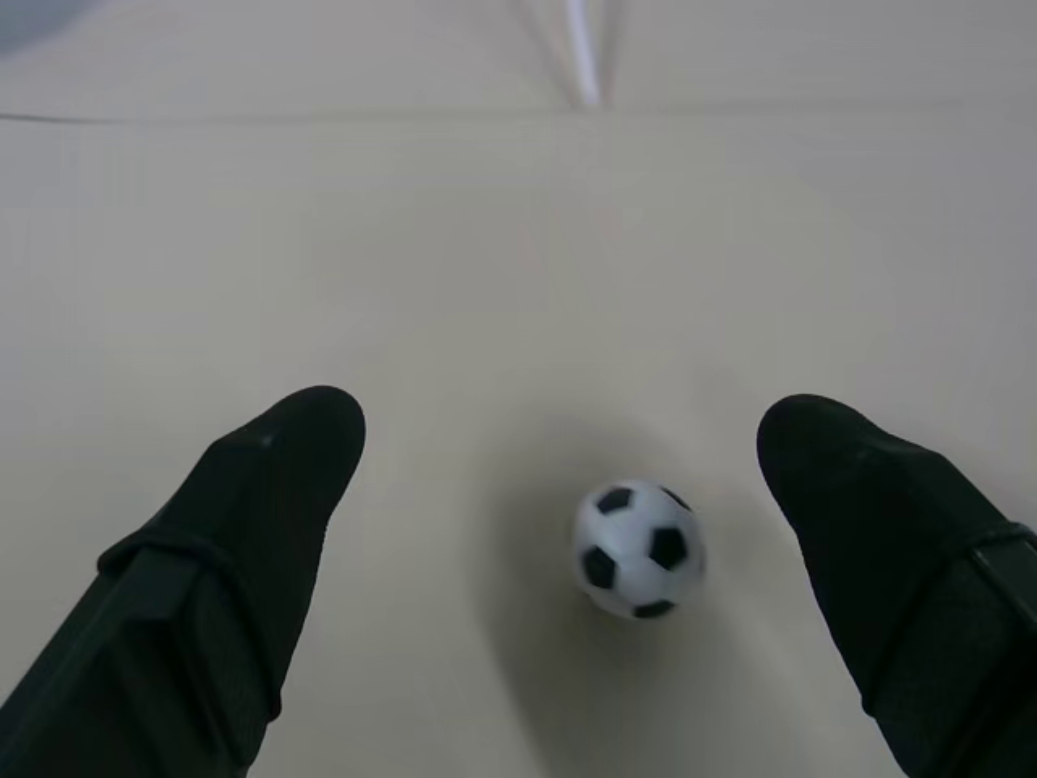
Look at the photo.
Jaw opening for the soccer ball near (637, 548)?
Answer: 24 millimeters
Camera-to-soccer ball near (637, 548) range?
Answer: 113 millimeters
